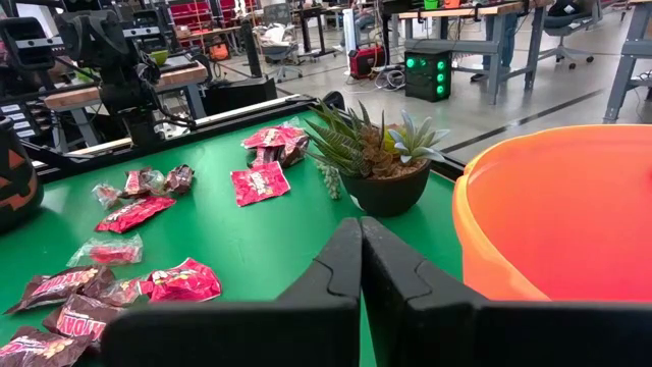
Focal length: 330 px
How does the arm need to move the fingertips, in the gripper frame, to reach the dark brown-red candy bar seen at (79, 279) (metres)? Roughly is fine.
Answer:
left by 0.24, down by 0.14 and forward by 0.16
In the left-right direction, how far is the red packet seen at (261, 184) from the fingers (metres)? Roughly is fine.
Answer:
left by 0.10
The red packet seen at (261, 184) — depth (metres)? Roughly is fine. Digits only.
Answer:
0.46
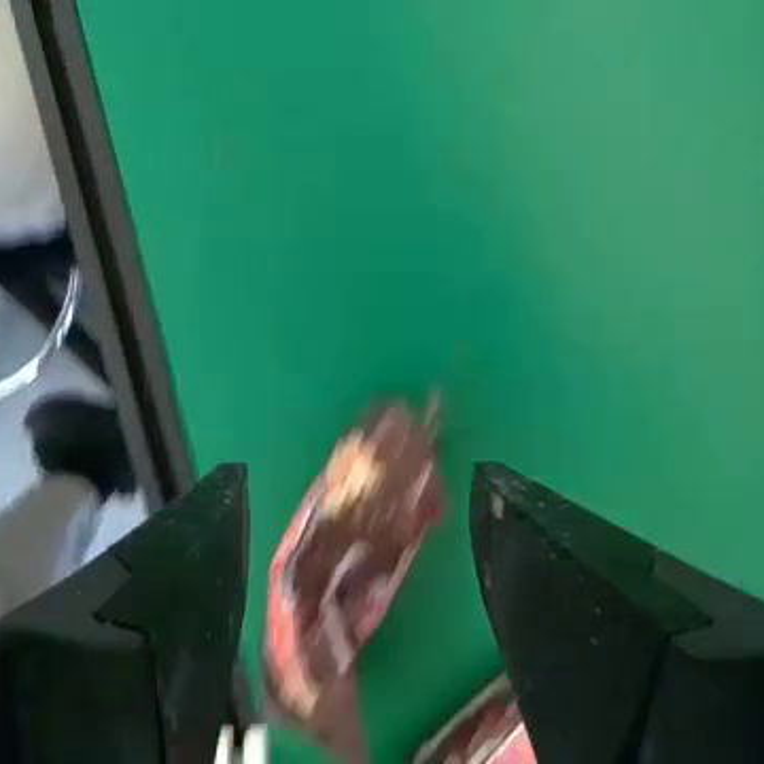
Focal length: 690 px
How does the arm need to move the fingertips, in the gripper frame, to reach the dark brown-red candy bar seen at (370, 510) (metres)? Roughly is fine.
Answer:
right by 0.01, down by 0.03 and forward by 0.05
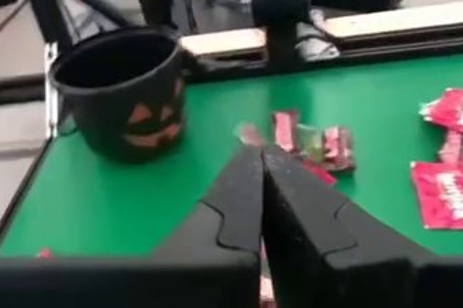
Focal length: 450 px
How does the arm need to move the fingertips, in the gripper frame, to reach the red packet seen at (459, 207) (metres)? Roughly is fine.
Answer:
right by 0.24, down by 0.21 and forward by 0.28
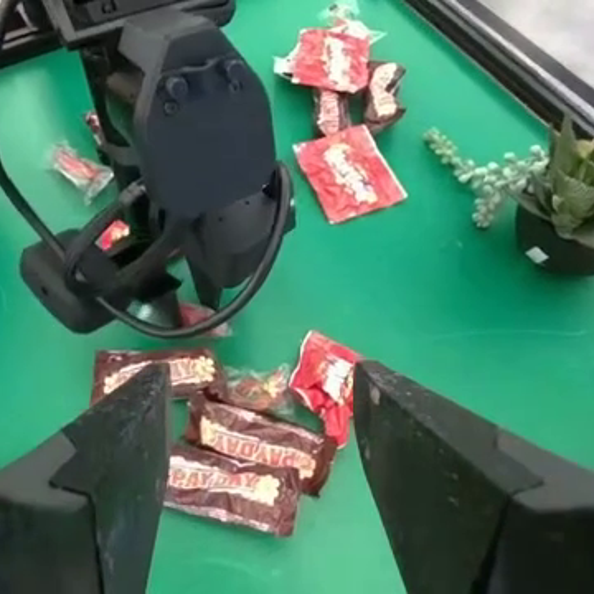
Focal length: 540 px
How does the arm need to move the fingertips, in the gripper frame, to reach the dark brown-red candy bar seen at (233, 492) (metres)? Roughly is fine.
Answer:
left by 0.00, down by 0.17 and forward by 0.17
